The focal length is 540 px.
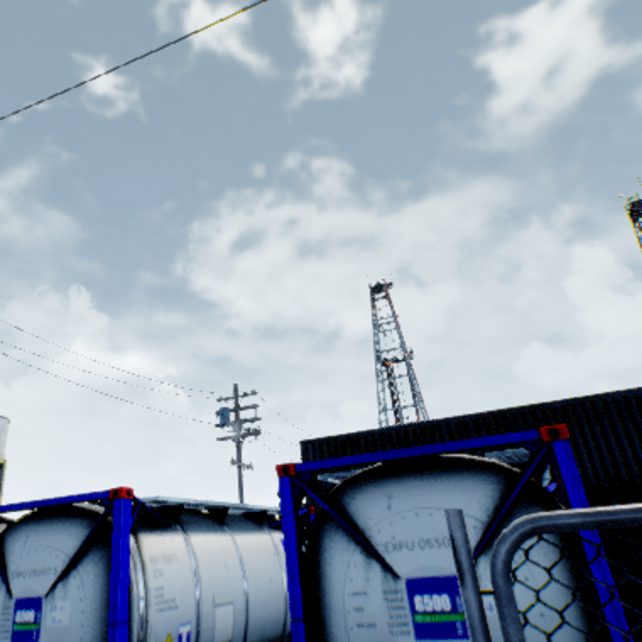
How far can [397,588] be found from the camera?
5.51m

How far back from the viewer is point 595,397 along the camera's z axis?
61.8ft

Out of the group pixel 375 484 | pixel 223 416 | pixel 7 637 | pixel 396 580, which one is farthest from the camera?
pixel 223 416

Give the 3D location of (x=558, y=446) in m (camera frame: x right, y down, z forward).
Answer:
(2.12, 1.15, 5.46)

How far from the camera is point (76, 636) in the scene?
6518mm

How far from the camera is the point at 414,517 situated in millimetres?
5729

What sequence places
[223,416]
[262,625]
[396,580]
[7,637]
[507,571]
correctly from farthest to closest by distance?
[223,416] > [262,625] > [7,637] > [396,580] > [507,571]

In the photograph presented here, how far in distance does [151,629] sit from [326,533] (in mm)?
2873

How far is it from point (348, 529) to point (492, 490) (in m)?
1.47

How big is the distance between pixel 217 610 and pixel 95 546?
2.44 metres

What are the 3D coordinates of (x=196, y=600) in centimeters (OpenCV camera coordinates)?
(-187, 405, 795)

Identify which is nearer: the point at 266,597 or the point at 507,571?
the point at 507,571

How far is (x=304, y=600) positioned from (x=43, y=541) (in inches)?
152

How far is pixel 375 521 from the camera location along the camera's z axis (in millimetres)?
5861

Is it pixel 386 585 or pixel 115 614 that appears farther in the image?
pixel 115 614

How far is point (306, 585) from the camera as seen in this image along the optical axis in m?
5.97

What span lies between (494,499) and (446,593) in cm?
98

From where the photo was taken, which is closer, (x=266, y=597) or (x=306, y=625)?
(x=306, y=625)

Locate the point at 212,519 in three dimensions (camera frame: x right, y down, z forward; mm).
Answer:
(-2027, 3538, 9729)

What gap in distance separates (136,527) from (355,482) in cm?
342

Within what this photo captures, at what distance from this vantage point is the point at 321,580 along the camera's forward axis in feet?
19.4

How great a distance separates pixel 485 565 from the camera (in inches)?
211
